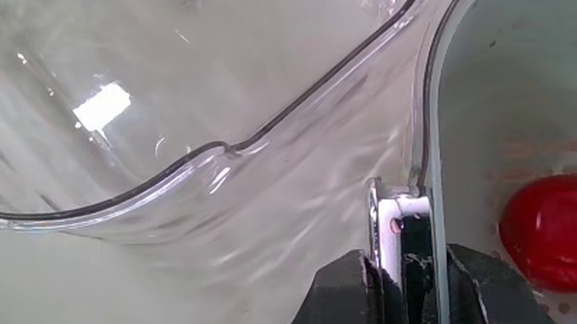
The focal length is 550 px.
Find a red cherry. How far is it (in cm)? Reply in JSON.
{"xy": [565, 229], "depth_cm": 12.8}
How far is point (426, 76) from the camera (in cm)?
9.0
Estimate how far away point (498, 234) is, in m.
0.142
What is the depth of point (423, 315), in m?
0.083
